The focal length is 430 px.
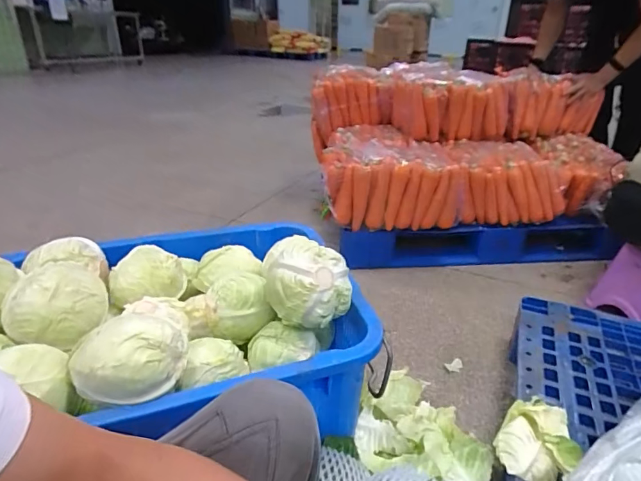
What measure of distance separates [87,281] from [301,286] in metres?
0.327

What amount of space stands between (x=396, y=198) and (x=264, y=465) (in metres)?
1.119

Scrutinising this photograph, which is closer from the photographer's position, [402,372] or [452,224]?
[402,372]

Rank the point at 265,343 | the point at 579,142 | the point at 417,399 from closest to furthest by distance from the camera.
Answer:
the point at 265,343
the point at 417,399
the point at 579,142

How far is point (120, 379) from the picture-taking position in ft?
1.733

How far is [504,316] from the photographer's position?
1.256m

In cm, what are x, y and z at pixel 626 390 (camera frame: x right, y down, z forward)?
(63.8, 31.4, 83.2)

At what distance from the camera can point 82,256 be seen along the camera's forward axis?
2.591ft

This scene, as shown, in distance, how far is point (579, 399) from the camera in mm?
811

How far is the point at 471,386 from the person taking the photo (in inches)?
40.23

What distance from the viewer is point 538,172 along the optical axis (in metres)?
1.409

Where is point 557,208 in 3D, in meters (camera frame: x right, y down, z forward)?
(0.856, -0.117, 1.461)

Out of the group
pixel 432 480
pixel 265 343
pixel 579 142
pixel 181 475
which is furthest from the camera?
pixel 579 142

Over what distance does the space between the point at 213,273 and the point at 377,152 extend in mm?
813

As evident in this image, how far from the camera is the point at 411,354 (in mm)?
1130

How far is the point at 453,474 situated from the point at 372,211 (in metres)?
0.851

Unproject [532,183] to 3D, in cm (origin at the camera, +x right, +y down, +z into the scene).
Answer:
(72.9, -19.5, 139.8)

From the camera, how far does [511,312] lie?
4.163 ft

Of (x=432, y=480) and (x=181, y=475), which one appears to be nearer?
(x=181, y=475)

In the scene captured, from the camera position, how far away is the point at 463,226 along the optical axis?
1.466 metres

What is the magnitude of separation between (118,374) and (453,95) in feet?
4.879

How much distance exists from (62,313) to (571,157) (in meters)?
1.686

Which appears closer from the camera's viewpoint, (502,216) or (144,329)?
(144,329)
